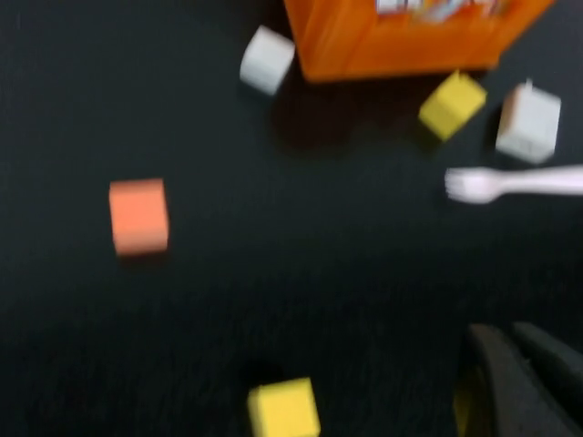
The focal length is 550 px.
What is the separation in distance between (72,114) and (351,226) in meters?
0.245

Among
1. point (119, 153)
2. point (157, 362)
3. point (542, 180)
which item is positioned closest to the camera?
point (157, 362)

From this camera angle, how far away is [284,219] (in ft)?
1.485

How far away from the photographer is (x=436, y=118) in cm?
50.8

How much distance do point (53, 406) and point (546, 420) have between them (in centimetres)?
35.6

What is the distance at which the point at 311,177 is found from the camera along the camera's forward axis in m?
0.473

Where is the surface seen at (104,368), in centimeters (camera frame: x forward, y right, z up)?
(38.0, -12.6, -9.8)

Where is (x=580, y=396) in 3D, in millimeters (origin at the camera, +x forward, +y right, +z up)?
(87, 46, -27)

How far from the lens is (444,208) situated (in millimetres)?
490

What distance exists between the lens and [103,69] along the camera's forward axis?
469 millimetres

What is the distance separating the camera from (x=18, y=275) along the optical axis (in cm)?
39.1

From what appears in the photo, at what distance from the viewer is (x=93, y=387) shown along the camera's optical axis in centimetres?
37.4

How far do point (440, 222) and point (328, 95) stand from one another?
155 mm

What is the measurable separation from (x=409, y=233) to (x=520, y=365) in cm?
38.7

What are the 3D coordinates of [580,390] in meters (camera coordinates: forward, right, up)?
(0.087, 0.046, -0.026)

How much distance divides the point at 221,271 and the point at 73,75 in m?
0.209

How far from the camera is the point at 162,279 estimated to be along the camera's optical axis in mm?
412

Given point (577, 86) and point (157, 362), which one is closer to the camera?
point (157, 362)

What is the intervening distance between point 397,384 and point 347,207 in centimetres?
14.9

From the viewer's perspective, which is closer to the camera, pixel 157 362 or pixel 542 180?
pixel 157 362

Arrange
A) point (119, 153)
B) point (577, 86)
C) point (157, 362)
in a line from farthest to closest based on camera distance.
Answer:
point (577, 86)
point (119, 153)
point (157, 362)

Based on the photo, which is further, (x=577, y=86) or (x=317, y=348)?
(x=577, y=86)

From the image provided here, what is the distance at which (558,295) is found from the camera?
0.481 m
